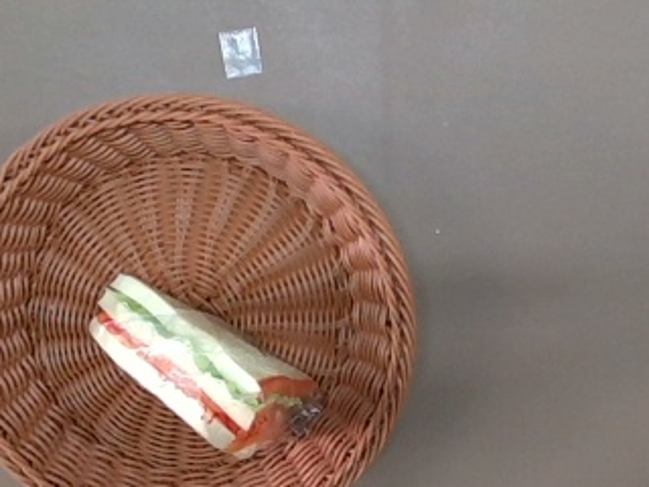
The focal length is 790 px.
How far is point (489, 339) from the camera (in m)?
0.552
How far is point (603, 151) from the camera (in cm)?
52.9
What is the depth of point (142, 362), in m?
0.474
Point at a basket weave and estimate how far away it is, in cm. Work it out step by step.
Position in the image: (203, 195)
Opposite edges: (20, 480), (340, 160)
Apparent size = sqrt((340 - 20)**2 + (480 - 160)**2) = 453 px
Physical size ~ 29.0 cm
Depth = focal length * physical size / apparent size = 790 * 29.0 / 453 = 50.6 cm
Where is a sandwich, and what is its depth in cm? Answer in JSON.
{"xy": [226, 388], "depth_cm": 43.7}
